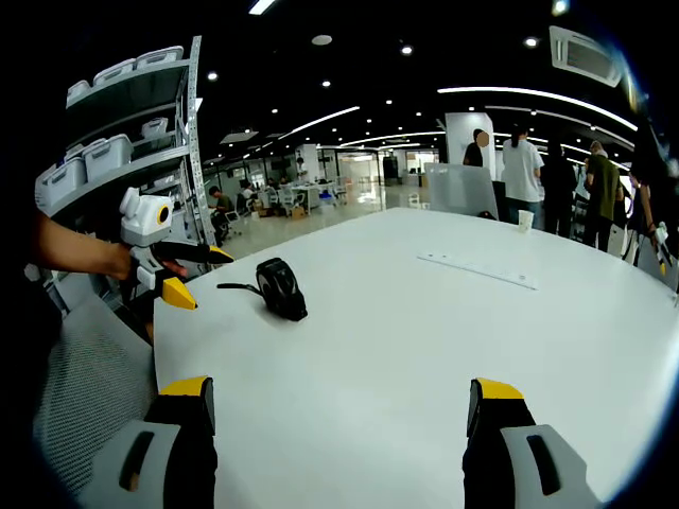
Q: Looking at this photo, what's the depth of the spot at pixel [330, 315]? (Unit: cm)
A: Approximately 34.4 centimetres.
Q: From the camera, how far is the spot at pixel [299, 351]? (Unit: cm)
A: Close to 27.7 centimetres.
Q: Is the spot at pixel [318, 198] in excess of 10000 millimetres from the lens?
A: No
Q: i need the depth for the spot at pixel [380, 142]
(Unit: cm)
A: Maybe 513.3 centimetres.
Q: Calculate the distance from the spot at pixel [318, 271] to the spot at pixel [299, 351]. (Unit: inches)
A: Around 9.5 inches.
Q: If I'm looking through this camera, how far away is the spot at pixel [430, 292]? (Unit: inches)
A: Close to 14.4 inches.
